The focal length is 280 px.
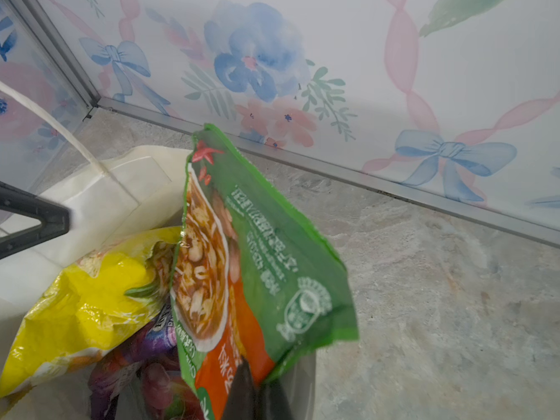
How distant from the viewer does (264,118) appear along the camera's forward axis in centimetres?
49.4

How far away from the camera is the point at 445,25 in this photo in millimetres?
306

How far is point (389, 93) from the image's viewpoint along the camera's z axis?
1.256 feet

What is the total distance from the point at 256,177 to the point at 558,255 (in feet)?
1.713

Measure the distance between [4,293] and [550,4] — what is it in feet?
1.574

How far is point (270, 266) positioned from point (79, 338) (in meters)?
0.174

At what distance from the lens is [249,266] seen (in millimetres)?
93

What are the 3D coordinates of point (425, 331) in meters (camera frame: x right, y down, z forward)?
(0.190, 0.151, 0.384)

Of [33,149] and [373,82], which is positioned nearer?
[373,82]

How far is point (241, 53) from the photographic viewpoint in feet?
1.335

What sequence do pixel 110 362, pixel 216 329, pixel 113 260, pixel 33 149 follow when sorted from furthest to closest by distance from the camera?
pixel 33 149 > pixel 110 362 > pixel 113 260 > pixel 216 329

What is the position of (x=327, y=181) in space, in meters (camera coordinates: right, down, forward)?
(0.077, -0.044, 0.486)

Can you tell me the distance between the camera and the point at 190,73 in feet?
1.537

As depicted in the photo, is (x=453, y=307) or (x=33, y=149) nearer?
(x=453, y=307)

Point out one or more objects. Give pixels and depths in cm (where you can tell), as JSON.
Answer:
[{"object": "white cord handle", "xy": [9, 91]}, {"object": "yellow pouch", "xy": [96, 303], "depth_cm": 17.8}, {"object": "orange-green pouch", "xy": [260, 263], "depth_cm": 8.8}, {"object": "purple packet", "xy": [147, 359]}]

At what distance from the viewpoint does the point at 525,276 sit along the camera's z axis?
418 mm

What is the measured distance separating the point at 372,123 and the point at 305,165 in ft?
0.429

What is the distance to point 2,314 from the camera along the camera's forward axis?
17.2 centimetres
